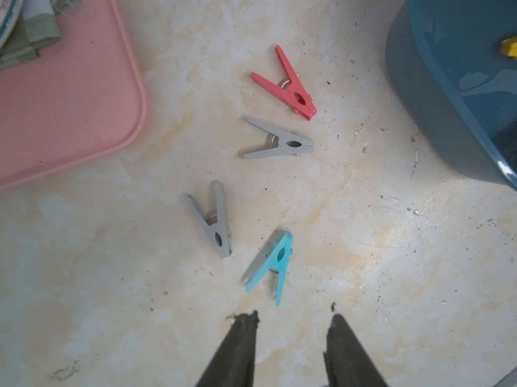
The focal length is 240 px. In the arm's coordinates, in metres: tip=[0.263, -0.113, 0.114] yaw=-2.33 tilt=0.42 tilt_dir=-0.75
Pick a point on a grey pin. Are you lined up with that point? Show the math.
Grey pin: at (215, 220)
Spot straight below the gripper: (283, 246)
Error right in the image ≈ -0.053 m
Error up in the image ≈ 0.018 m
Image right, in the arm's axes = (cos(yaw), sin(yaw)) = (cos(-2.33), sin(-2.33)) = (-0.688, -0.725)
Image up, in the arm's axes = (-sin(yaw), cos(yaw)) = (0.725, -0.688)
Move = error right * image right + error up * image up = -0.053 * (-0.688, -0.725) + 0.018 * (0.725, -0.688) = (0.050, 0.026) m
New position = tip + move = (0.263, -0.113) + (0.050, 0.026) = (0.313, -0.087) m
Length of the move = sqrt(0.050^2 + 0.026^2) = 0.056 m
Lined up (within 0.02 m)? 0.056 >= 0.02, so no
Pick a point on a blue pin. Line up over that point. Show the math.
Blue pin: at (271, 266)
Spot straight below the gripper: (283, 246)
Error right in the image ≈ -0.009 m
Error up in the image ≈ -0.015 m
Image right, in the arm's axes = (cos(yaw), sin(yaw)) = (cos(-2.33), sin(-2.33)) = (-0.688, -0.725)
Image up, in the arm's axes = (-sin(yaw), cos(yaw)) = (0.725, -0.688)
Move = error right * image right + error up * image up = -0.009 * (-0.688, -0.725) + (-0.015) * (0.725, -0.688) = (-0.005, 0.017) m
New position = tip + move = (0.263, -0.113) + (-0.005, 0.017) = (0.258, -0.096) m
Length of the move = sqrt((-0.005)^2 + 0.017^2) = 0.018 m
Lined up before the move (within 0.02 m)? 0.018 < 0.02, so yes
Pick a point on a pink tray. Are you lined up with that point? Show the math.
Pink tray: at (42, 106)
Spot straight below the gripper: (283, 246)
Error right in the image ≈ -0.188 m
Error up in the image ≈ 0.103 m
Image right, in the arm's axes = (cos(yaw), sin(yaw)) = (cos(-2.33), sin(-2.33)) = (-0.688, -0.725)
Image up, in the arm's axes = (-sin(yaw), cos(yaw)) = (0.725, -0.688)
Move = error right * image right + error up * image up = -0.188 * (-0.688, -0.725) + 0.103 * (0.725, -0.688) = (0.204, 0.065) m
New position = tip + move = (0.263, -0.113) + (0.204, 0.065) = (0.467, -0.048) m
Length of the move = sqrt(0.204^2 + 0.065^2) = 0.214 m
Lined up (within 0.02 m)? 0.214 >= 0.02, so no
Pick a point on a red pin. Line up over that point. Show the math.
Red pin: at (286, 81)
Spot straight below the gripper: (283, 246)
Error right in the image ≈ 0.003 m
Error up in the image ≈ 0.119 m
Image right, in the arm's axes = (cos(yaw), sin(yaw)) = (cos(-2.33), sin(-2.33)) = (-0.688, -0.725)
Image up, in the arm's axes = (-sin(yaw), cos(yaw)) = (0.725, -0.688)
Move = error right * image right + error up * image up = 0.003 * (-0.688, -0.725) + 0.119 * (0.725, -0.688) = (0.084, -0.084) m
New position = tip + move = (0.263, -0.113) + (0.084, -0.084) = (0.347, -0.197) m
Length of the move = sqrt(0.084^2 + (-0.084)^2) = 0.119 m
Lined up before the move (within 0.02 m)? 0.119 >= 0.02, so no
